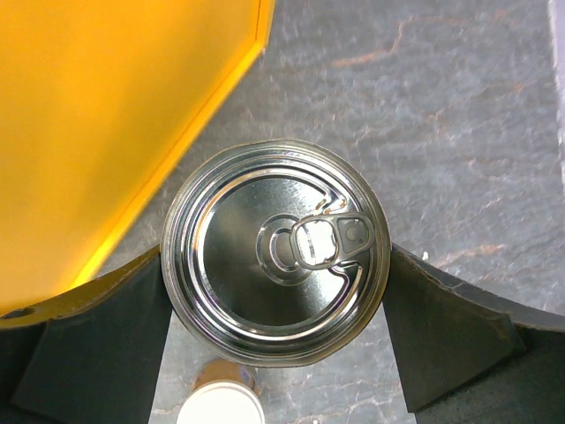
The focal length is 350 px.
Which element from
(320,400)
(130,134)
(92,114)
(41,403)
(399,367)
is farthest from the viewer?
(320,400)

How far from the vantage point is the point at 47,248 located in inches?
8.97

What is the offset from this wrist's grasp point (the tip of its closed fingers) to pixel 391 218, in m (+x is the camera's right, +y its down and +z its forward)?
(0.121, -0.011, 0.227)

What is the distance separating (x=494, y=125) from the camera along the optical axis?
1.354ft

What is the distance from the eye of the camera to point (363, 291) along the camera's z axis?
0.132 meters

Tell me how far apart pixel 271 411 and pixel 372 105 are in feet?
1.117

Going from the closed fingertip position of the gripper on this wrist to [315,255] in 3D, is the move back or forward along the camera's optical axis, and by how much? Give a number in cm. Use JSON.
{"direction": "back", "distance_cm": 1.8}

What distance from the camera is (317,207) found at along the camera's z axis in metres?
0.135

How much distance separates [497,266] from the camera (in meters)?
0.388

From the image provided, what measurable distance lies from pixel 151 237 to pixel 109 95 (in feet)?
0.590

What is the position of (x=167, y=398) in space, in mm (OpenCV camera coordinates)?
(-108, 174, 321)

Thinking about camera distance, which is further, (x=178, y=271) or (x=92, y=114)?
(x=92, y=114)

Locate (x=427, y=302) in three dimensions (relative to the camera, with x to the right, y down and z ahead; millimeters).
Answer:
(42, 26, 98)

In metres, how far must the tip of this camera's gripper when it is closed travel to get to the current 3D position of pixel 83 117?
0.123

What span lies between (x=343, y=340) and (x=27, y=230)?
18.3 centimetres

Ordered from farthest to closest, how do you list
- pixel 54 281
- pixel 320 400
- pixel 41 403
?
pixel 320 400 → pixel 54 281 → pixel 41 403

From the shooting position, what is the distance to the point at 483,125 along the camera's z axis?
0.410 metres

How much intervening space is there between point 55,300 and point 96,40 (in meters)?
0.120

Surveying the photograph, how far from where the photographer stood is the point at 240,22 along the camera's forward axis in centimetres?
29.7

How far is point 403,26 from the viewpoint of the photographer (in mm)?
414

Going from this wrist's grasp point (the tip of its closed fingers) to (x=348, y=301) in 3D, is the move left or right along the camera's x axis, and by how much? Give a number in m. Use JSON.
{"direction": "right", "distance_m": 0.027}

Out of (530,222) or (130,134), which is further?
(530,222)

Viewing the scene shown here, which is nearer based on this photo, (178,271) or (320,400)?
(178,271)

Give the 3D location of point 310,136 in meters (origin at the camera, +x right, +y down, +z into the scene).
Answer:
(0.030, -0.084, 0.377)

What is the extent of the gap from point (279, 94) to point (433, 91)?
185 millimetres

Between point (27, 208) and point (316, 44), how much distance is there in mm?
334

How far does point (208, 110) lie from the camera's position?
1.150ft
